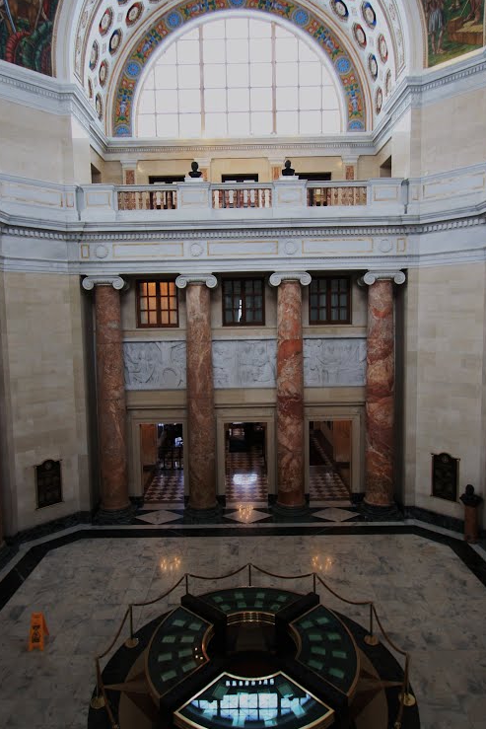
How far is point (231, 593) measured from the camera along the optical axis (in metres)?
8.56

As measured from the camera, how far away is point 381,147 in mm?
14985

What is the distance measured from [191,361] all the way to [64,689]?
760cm

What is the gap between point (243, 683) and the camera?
6.62 metres

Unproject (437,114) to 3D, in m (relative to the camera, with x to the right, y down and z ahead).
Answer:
(4.57, -5.88, 11.86)

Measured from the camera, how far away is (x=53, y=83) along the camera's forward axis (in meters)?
11.7

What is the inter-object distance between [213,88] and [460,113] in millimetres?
7955

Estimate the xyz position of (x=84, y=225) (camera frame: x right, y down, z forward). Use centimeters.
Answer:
(-385, -338, 1217)

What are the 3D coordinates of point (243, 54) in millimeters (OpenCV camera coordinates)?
(26, -9784, 15776)

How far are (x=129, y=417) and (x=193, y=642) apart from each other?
7443mm

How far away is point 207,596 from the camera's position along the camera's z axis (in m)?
8.49

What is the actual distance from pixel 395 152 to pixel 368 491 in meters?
8.88

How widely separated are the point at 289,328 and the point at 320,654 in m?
7.67

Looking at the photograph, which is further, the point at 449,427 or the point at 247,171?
the point at 247,171

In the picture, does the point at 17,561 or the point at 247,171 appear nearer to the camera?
the point at 17,561

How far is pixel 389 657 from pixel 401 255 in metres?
8.71

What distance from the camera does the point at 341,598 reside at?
8299 millimetres

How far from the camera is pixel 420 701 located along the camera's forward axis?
7.05 m

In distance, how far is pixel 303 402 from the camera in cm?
1341

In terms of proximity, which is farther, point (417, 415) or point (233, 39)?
point (233, 39)

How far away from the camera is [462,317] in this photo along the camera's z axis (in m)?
11.9
